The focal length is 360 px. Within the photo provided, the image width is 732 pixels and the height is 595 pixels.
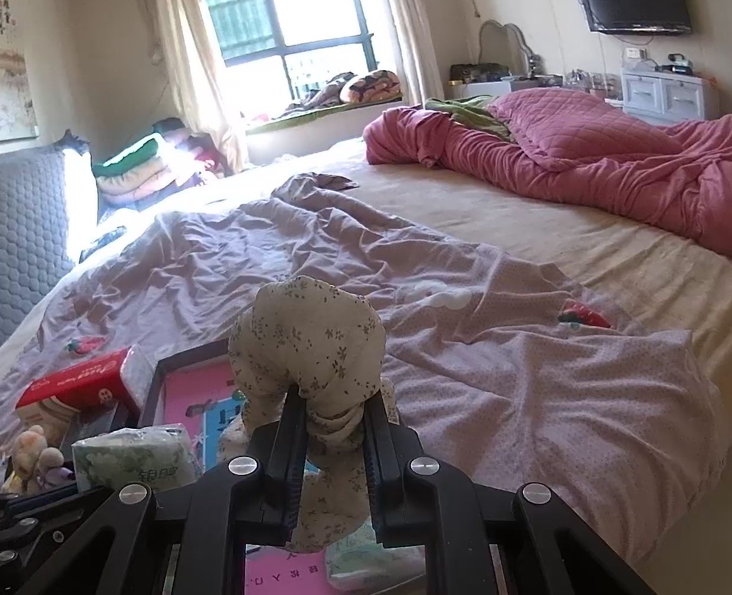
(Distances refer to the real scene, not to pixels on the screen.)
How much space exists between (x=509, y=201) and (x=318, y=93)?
2.869 metres

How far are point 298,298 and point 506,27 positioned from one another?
132.63 inches

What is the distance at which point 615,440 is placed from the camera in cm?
21.6

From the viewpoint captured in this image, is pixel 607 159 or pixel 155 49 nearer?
pixel 607 159

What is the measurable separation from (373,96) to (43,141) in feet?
8.330

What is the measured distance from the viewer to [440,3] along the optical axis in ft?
8.116

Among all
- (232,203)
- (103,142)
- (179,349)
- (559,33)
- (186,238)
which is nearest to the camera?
(179,349)

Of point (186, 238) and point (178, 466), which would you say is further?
point (186, 238)

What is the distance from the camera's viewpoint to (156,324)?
516 mm

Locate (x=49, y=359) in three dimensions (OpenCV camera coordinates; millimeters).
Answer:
(-564, 111, 462)

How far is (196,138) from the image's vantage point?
227.2 centimetres

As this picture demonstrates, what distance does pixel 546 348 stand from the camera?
0.307 metres

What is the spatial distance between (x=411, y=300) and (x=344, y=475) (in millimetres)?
340

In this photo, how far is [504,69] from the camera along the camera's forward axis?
8.991 feet

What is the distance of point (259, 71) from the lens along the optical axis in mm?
2973

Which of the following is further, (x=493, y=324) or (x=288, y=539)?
(x=493, y=324)

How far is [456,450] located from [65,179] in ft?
5.992

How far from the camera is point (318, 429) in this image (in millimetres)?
104

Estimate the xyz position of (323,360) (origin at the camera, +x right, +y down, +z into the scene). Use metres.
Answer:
(-0.012, 0.018, 0.102)

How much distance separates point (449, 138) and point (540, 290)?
72.3 cm

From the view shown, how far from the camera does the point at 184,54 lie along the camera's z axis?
1.986 m

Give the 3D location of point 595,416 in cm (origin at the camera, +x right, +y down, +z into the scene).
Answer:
(18.5, 9.3, 23.9)

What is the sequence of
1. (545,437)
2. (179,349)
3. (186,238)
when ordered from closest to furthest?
(545,437), (179,349), (186,238)
